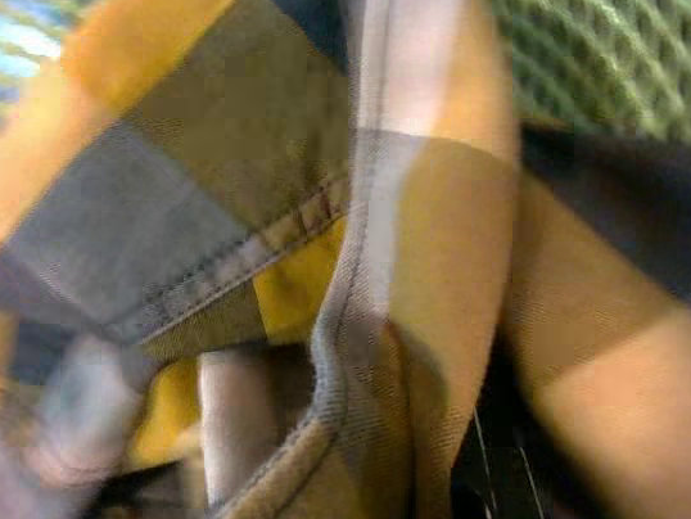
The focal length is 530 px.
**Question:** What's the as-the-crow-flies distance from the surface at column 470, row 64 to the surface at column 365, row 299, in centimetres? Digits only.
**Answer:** 3.4

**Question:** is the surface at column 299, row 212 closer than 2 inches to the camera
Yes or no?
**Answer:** no

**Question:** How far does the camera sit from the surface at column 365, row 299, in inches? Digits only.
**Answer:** 2.6

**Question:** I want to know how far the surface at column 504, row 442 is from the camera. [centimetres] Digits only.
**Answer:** 7.2

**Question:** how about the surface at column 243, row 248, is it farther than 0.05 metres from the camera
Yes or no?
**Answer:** yes

